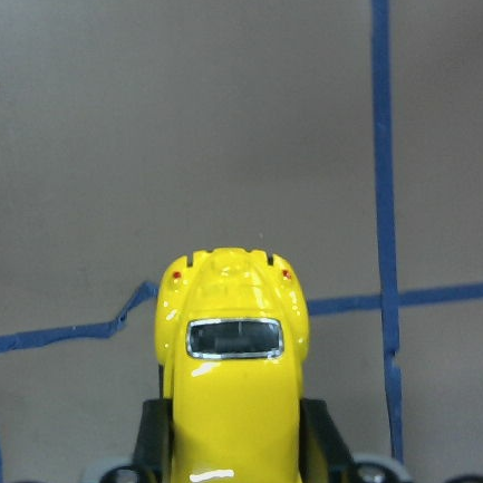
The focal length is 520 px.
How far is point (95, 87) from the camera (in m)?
0.270
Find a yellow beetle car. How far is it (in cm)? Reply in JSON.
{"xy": [231, 311], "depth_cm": 15.3}
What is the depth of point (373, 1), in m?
0.269
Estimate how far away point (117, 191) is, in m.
0.279
